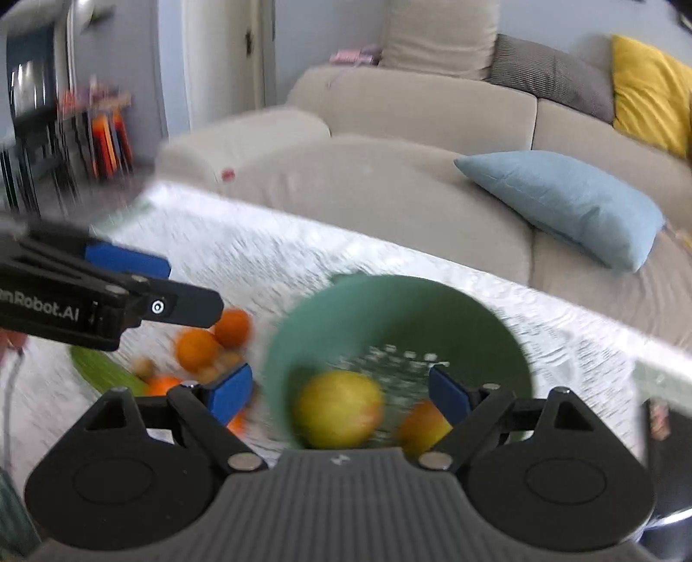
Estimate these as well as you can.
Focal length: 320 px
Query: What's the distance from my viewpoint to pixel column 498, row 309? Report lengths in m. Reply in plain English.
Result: Measured from the camera, pixel column 498, row 309 is 0.375 metres away.
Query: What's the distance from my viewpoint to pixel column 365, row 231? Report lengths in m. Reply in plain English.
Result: Measured from the camera, pixel column 365, row 231 is 0.520 metres away.
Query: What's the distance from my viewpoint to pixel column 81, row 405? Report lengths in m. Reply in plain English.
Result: Measured from the camera, pixel column 81, row 405 is 0.246 metres away.
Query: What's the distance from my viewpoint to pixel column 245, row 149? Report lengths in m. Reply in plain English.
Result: Measured from the camera, pixel column 245, row 149 is 0.849 metres away.
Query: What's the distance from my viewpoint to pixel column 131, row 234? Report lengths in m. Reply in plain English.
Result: Measured from the camera, pixel column 131, row 234 is 0.522 metres away.
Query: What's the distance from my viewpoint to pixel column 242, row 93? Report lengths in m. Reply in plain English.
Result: Measured from the camera, pixel column 242, row 93 is 2.398 metres away.
